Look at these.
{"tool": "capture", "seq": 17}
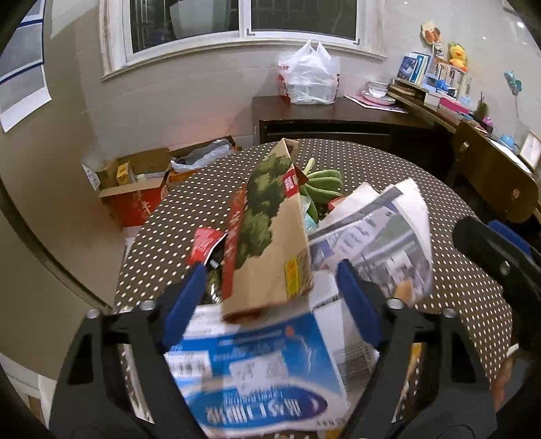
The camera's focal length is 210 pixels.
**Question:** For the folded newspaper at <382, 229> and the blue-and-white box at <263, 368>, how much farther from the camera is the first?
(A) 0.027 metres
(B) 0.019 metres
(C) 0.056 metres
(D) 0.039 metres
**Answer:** D

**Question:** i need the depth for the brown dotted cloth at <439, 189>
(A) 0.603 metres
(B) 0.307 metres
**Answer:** B

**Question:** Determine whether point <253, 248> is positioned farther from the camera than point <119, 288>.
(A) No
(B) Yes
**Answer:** A

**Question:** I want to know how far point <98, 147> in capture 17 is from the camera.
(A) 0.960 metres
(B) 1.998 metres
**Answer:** A

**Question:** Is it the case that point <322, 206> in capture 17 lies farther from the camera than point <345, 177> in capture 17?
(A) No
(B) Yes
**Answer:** A

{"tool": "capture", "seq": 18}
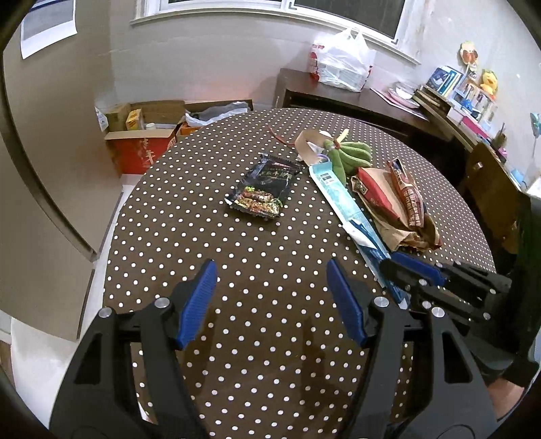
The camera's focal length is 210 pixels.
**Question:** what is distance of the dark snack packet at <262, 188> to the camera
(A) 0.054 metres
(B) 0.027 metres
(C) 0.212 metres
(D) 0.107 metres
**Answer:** C

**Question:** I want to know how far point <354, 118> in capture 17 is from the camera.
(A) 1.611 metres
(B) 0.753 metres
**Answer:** B

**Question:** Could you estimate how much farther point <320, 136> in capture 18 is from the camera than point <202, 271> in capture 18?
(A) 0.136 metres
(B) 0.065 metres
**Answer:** A

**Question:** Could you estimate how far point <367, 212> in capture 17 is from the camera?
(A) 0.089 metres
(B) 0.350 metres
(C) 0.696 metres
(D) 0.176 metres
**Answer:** D

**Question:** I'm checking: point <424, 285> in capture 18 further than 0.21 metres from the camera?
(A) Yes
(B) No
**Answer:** B

